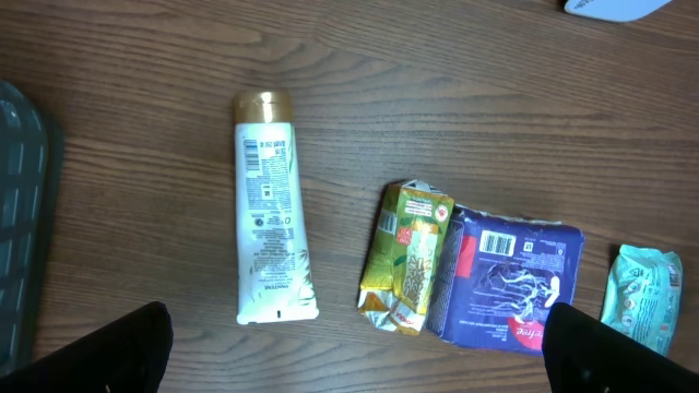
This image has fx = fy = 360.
1. Going left to right through the image, is the purple Carefree pack the first of the pale green plastic pouch and the purple Carefree pack you would count?
1. yes
2. no
1
2. If this photo were rotated 90 degrees clockwise, would the pale green plastic pouch be below or above the purple Carefree pack?
1. above
2. below
2
